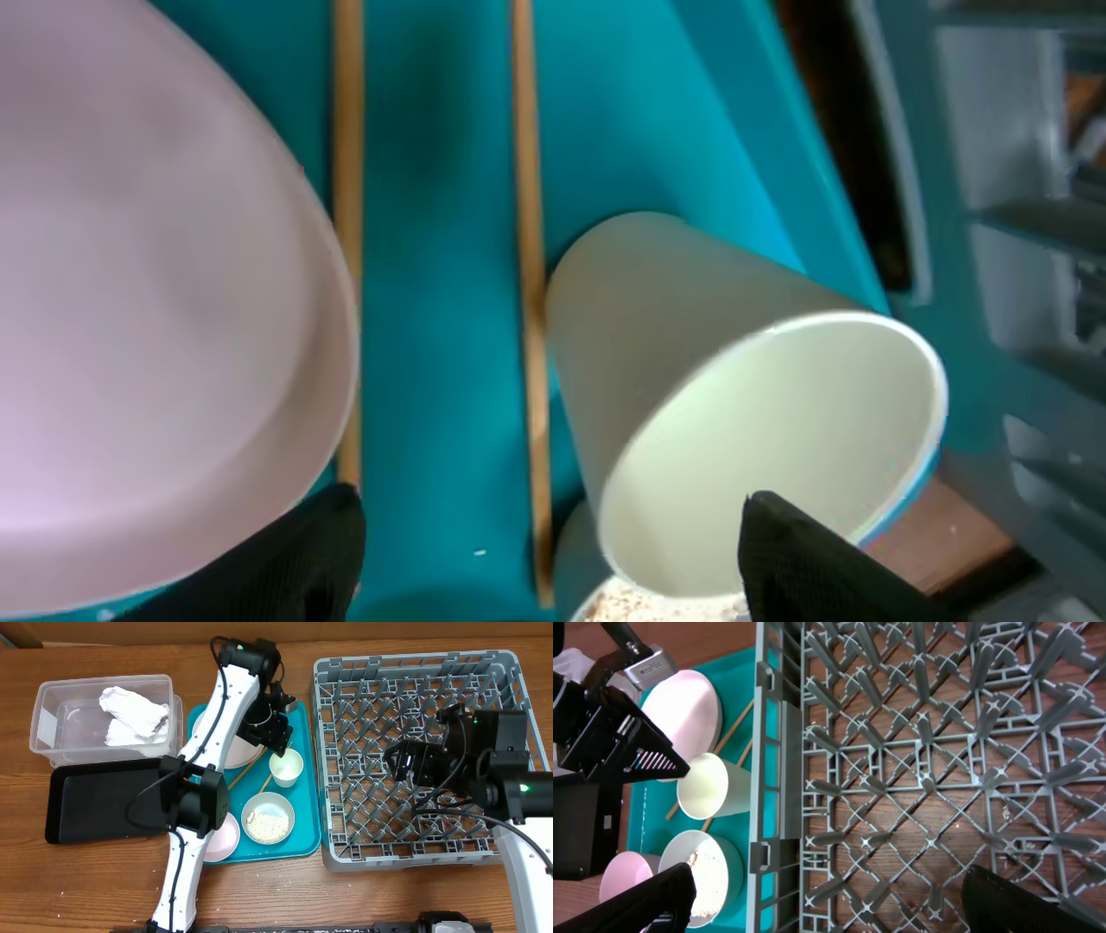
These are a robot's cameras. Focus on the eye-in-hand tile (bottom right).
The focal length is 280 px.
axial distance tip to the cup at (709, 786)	21.9 centimeters
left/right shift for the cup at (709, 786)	left 13.9 centimeters
